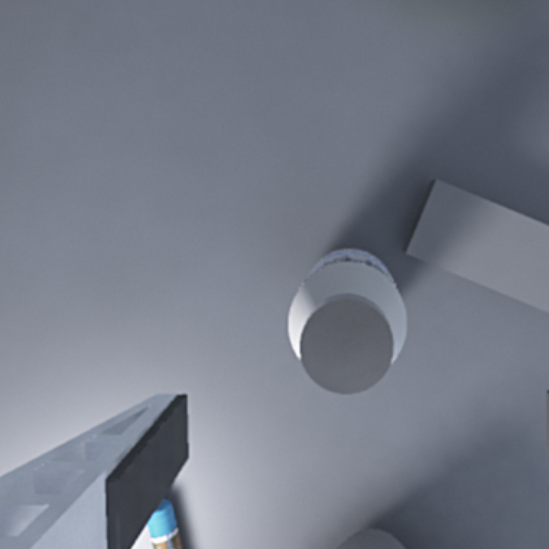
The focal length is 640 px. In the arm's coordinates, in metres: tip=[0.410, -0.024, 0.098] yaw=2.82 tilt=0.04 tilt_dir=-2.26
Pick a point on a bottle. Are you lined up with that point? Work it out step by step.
Bottle: at (347, 321)
Going straight down, the gripper lands at: (363, 358)
Gap right in the image ≈ -0.005 m
Gap up in the image ≈ 0.011 m
Image right, in the arm's axes = (cos(yaw), sin(yaw)) = (cos(2.82), sin(2.82)) = (-0.949, 0.316)
Image up, in the arm's axes = (-sin(yaw), cos(yaw)) = (-0.316, -0.949)
Move = gap right × image right + gap up × image up = -0.005 × (-0.949, 0.316) + 0.011 × (-0.316, -0.949) = (0.001, -0.012) m
Goal = tip + move = (0.410, -0.024) + (0.001, -0.012) = (0.411, -0.036) m
Distance to move = √(0.001² + (-0.012)²) = 0.012 m
Lined up (within 0.02 m)? 0.012 < 0.02, so yes
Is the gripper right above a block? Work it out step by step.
Block: at (517, 256)
Going straight down, the gripper lands at: (363, 358)
Gap right in the image ≈ 0.075 m
Gap up in the image ≈ 0.023 m
Image right, in the arm's axes = (cos(yaw), sin(yaw)) = (cos(2.82), sin(2.82)) = (-0.949, 0.316)
Image up, in the arm's axes = (-sin(yaw), cos(yaw)) = (-0.316, -0.949)
Move = gap right × image right + gap up × image up = 0.075 × (-0.949, 0.316) + 0.023 × (-0.316, -0.949) = (-0.078, 0.002) m
Goal = tip + move = (0.410, -0.024) + (-0.078, 0.002) = (0.332, -0.022) m
Distance to move = √((-0.078)² + 0.002²) = 0.078 m
Lined up (within 0.02 m)? 0.078 ≥ 0.02, so no
